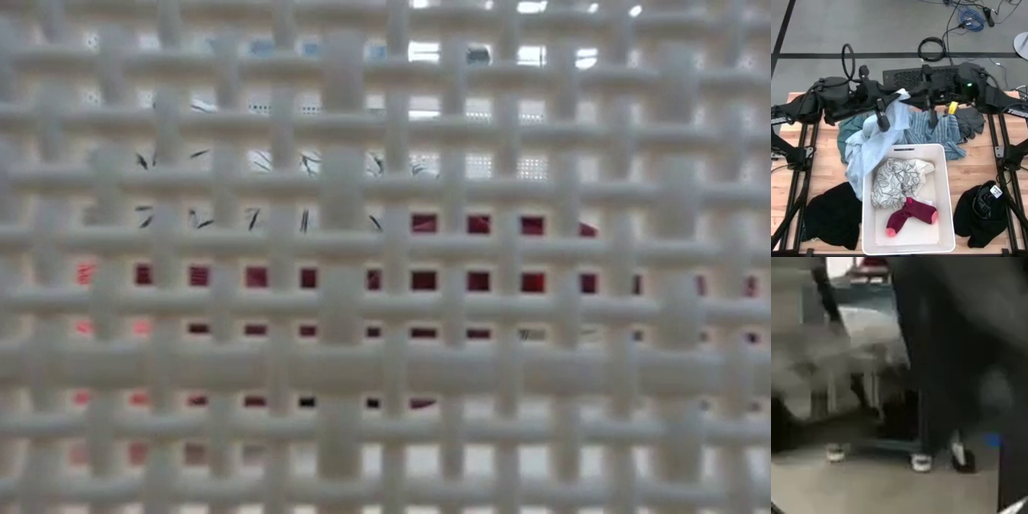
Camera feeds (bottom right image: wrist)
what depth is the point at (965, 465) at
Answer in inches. 107.4 inches
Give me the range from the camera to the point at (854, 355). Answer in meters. 0.168 meters
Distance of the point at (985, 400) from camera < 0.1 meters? No
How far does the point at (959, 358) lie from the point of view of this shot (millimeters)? 148 millimeters
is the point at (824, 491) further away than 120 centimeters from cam Yes
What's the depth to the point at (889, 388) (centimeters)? 17.9 centimeters
